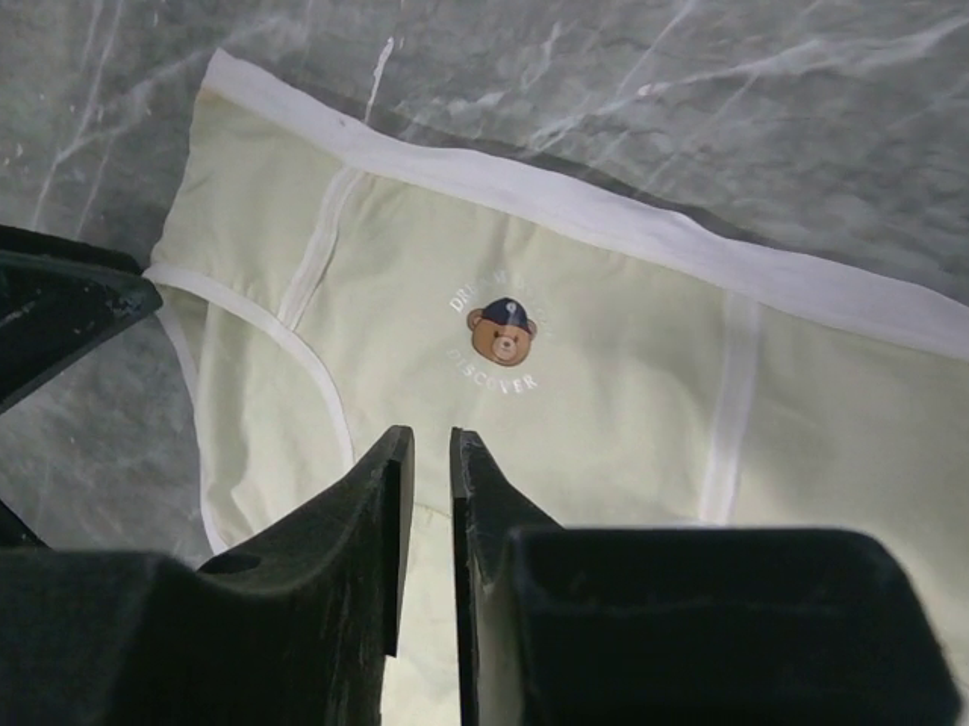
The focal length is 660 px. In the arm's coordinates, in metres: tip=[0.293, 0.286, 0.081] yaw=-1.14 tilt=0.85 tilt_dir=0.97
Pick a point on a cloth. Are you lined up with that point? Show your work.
Cloth: pixel (698, 378)
Going straight down, the gripper lands at: (548, 388)
Error right in the picture ~ 0.044 m
Error up in the picture ~ 0.008 m
Picture right, in the arm's axes = (cos(yaw), sin(yaw)) = (cos(-1.14), sin(-1.14)) = (0.418, -0.909)
Picture up, in the arm's axes = (-sin(yaw), cos(yaw)) = (0.909, 0.418)
Move = error right * picture right + error up * picture up = 0.044 * (0.418, -0.909) + 0.008 * (0.909, 0.418) = (0.026, -0.037) m
Goal = tip + move = (0.293, 0.286) + (0.026, -0.037) = (0.319, 0.249) m
Distance to move = sqrt(0.026**2 + (-0.037)**2) = 0.045 m
Lined up (within 0.02 m)? 0.045 >= 0.02, so no
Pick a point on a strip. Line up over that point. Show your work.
Strip: pixel (813, 288)
Going straight down, the gripper lands at: (548, 388)
Error right in the picture ~ 0.071 m
Error up in the picture ~ 0.033 m
Picture right, in the arm's axes = (cos(yaw), sin(yaw)) = (cos(-1.14), sin(-1.14)) = (0.418, -0.909)
Picture up, in the arm's axes = (-sin(yaw), cos(yaw)) = (0.909, 0.418)
Move = error right * picture right + error up * picture up = 0.071 * (0.418, -0.909) + 0.033 * (0.909, 0.418) = (0.060, -0.051) m
Goal = tip + move = (0.293, 0.286) + (0.060, -0.051) = (0.353, 0.235) m
Distance to move = sqrt(0.060**2 + (-0.051)**2) = 0.079 m
Lined up before the move (within 0.02 m)? 0.079 >= 0.02, so no
